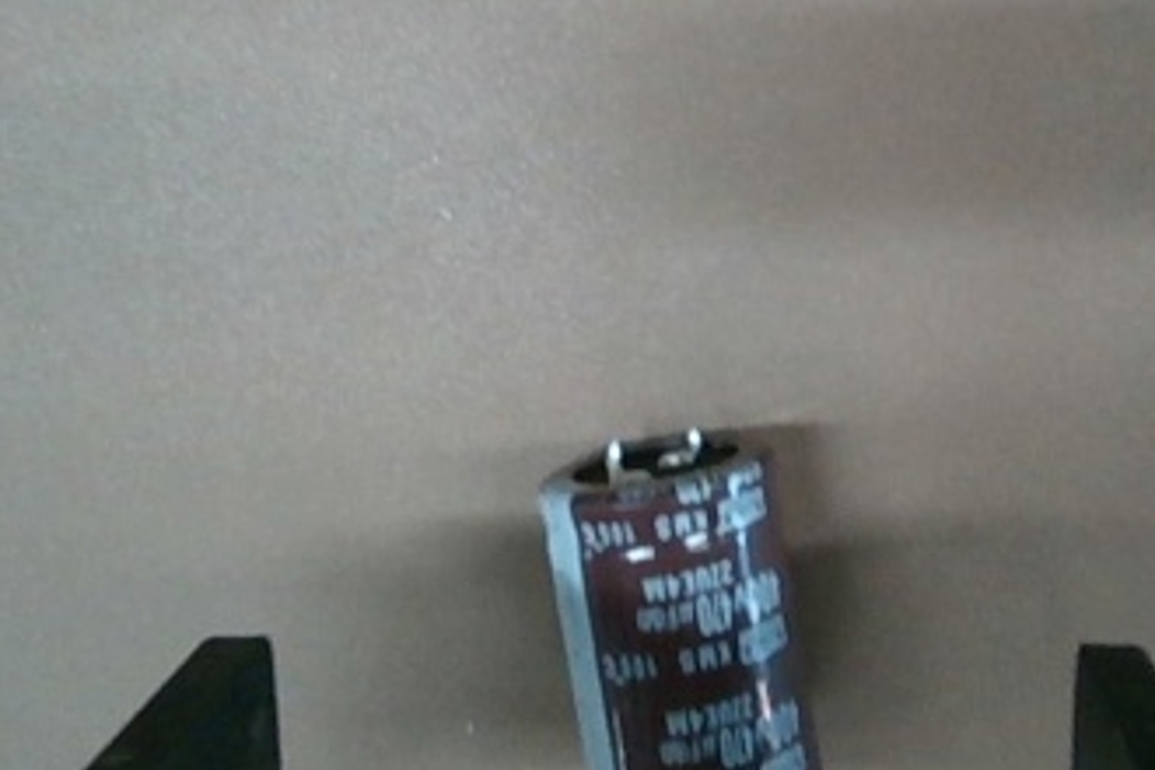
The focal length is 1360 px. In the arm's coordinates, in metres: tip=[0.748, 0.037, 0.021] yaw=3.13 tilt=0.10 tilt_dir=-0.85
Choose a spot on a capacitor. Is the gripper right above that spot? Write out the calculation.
Capacitor: at (673, 600)
Going straight down, the gripper lands at: (675, 716)
Offset right in the picture ≈ 0.001 m
Offset up in the picture ≈ 0.016 m
Picture right, in the arm's axes = (cos(yaw), sin(yaw)) = (cos(3.13), sin(3.13)) = (-1.000, 0.012)
Picture up, in the arm's axes = (-sin(yaw), cos(yaw)) = (-0.012, -1.000)
Move = offset right * picture right + offset up * picture up = 0.001 * (-1.000, 0.012) + 0.016 * (-0.012, -1.000) = (-0.001, -0.016) m
New position = tip + move = (0.748, 0.037) + (-0.001, -0.016) = (0.747, 0.021) m
Length of the move = sqrt((-0.001)^2 + (-0.016)^2) = 0.016 m
Lined up (within 0.02 m)? 0.016 < 0.02, so yes
